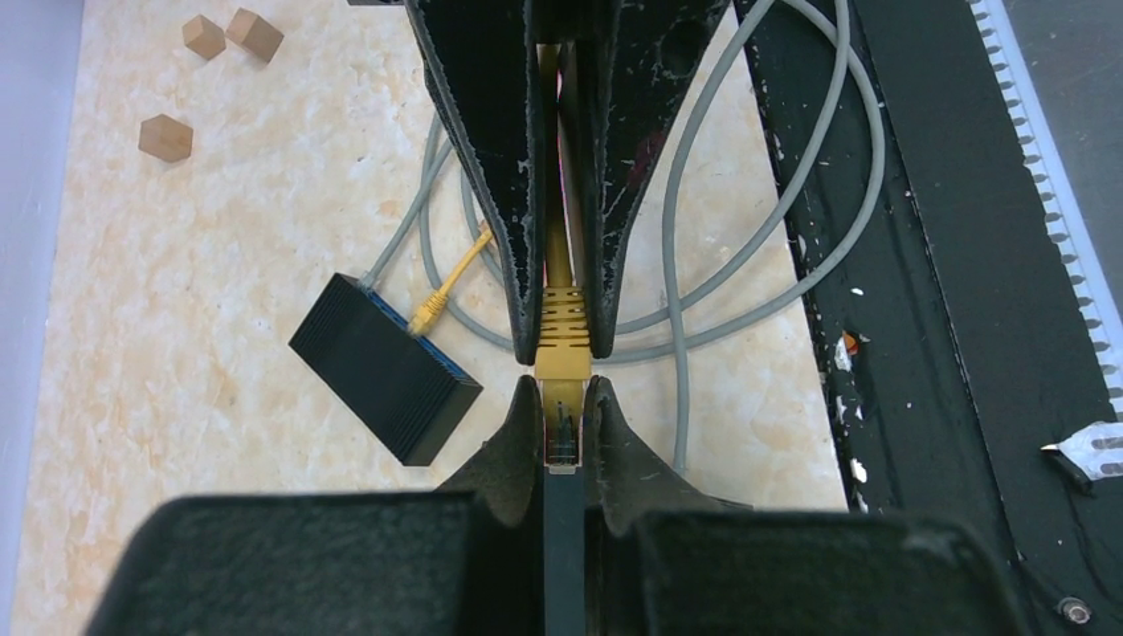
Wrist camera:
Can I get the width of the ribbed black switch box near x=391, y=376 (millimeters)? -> roughly 64 millimeters
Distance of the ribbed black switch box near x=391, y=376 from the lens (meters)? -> Close to 0.379 meters.
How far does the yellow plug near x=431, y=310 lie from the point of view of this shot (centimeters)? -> The depth is 39.0 centimeters.
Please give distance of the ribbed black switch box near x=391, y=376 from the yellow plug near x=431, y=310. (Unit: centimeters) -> 5.1 centimeters
